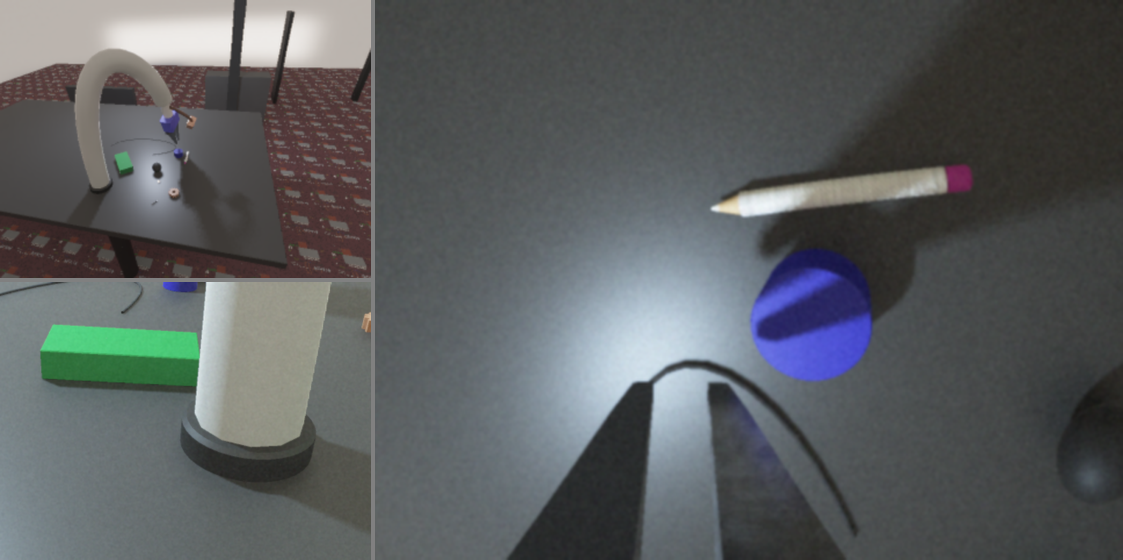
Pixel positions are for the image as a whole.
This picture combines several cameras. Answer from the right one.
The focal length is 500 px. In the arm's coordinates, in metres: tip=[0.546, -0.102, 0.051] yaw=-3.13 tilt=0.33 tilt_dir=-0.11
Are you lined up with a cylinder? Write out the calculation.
Cylinder: pixel (814, 314)
Spot straight below the gripper: (720, 329)
Gap right in the picture ≈ 0.039 m
Gap up in the picture ≈ 0.023 m
Picture right, in the arm's axes = (cos(yaw), sin(yaw)) = (cos(-3.13), sin(-3.13)) = (-1.000, -0.012)
Picture up, in the arm's axes = (-sin(yaw), cos(yaw)) = (0.012, -1.000)
Move = gap right * picture right + gap up * picture up = 0.039 * (-1.000, -0.012) + 0.023 * (0.012, -1.000) = (-0.039, -0.023) m
Goal = tip + move = (0.546, -0.102) + (-0.039, -0.023) = (0.507, -0.125) m
Distance to move = sqrt((-0.039)^2 + (-0.023)^2) = 0.045 m
Lined up (within 0.02 m)? 0.045 >= 0.02, so no
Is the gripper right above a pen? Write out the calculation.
Pen: pixel (849, 191)
Spot straight below the gripper: (720, 329)
Gap right in the picture ≈ 0.048 m
Gap up in the picture ≈ 0.063 m
Picture right, in the arm's axes = (cos(yaw), sin(yaw)) = (cos(-3.13), sin(-3.13)) = (-1.000, -0.012)
Picture up, in the arm's axes = (-sin(yaw), cos(yaw)) = (0.012, -1.000)
Move = gap right * picture right + gap up * picture up = 0.048 * (-1.000, -0.012) + 0.063 * (0.012, -1.000) = (-0.047, -0.064) m
Goal = tip + move = (0.546, -0.102) + (-0.047, -0.064) = (0.499, -0.166) m
Distance to move = sqrt((-0.047)^2 + (-0.064)^2) = 0.079 m
Lined up (within 0.02 m)? 0.079 >= 0.02, so no
